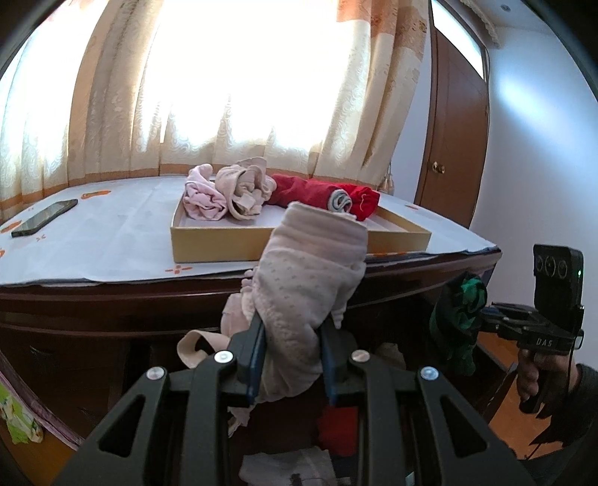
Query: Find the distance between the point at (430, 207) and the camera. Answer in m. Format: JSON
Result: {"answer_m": 0.967}
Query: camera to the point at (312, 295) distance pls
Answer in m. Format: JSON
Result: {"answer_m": 0.096}
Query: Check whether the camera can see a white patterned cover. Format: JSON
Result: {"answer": true}
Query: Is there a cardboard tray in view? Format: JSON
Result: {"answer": true}
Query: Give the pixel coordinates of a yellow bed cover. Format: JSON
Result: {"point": null}
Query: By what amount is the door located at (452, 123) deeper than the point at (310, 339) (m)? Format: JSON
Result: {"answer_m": 0.710}
